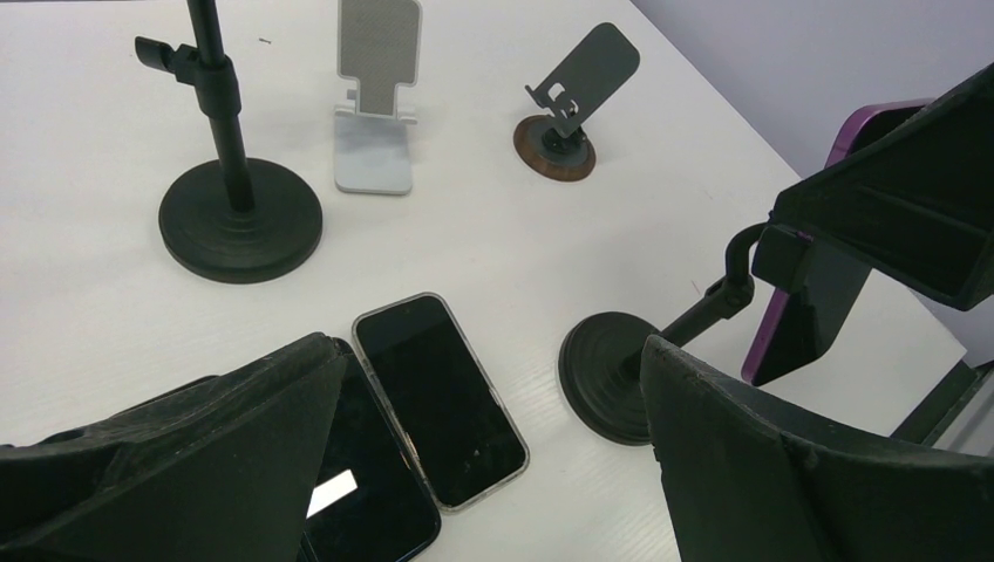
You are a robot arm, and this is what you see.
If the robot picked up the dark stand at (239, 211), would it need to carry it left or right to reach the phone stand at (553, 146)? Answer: Right
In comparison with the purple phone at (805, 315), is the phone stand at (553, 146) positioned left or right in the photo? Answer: Left
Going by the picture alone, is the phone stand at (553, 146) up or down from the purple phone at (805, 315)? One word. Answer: Up
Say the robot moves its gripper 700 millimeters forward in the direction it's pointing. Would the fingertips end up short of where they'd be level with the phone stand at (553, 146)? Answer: No
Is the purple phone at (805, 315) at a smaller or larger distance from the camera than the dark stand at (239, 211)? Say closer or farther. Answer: Closer
